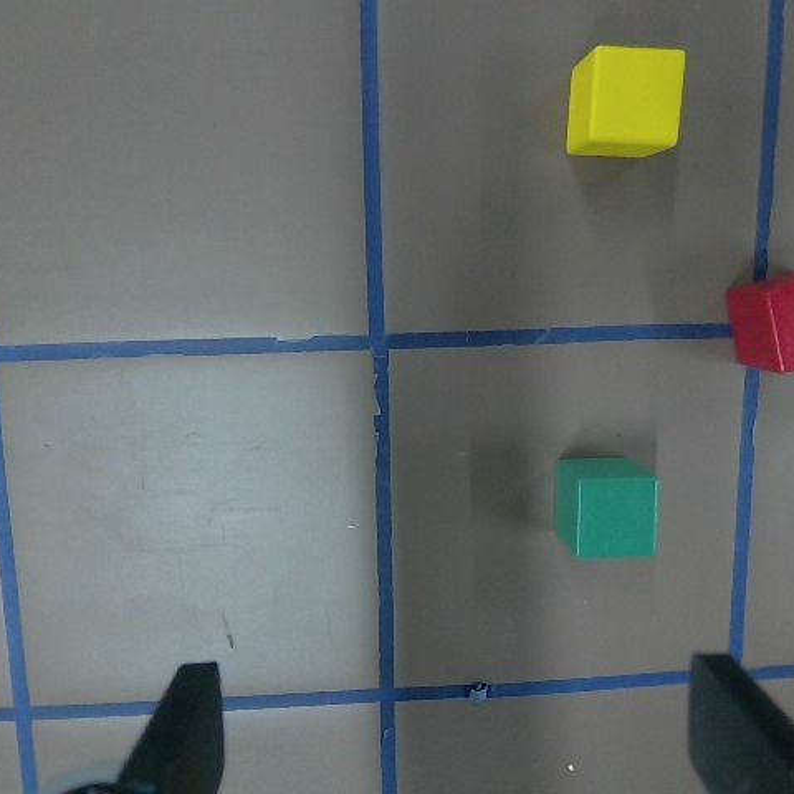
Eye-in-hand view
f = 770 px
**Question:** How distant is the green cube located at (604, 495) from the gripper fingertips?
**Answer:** 31.9 cm

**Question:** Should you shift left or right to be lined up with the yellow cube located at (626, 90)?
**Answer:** right

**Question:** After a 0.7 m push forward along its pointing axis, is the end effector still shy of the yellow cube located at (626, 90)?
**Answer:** no

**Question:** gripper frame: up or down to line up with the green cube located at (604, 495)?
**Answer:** down

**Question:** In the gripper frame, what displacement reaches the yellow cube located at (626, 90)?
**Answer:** right by 11.6 cm, up by 19.8 cm, forward by 27.7 cm

